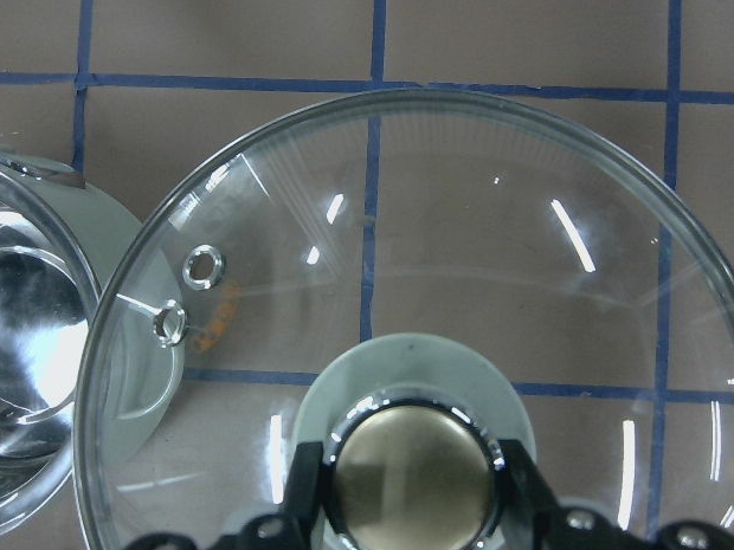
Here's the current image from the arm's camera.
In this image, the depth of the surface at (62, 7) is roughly 44.6 cm.
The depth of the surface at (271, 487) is 40.6 cm.
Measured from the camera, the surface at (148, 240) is 20.5 cm away.
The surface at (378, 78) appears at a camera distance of 43.8 cm.
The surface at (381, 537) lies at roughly 13.1 cm from the camera.
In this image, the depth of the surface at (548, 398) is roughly 43.4 cm.
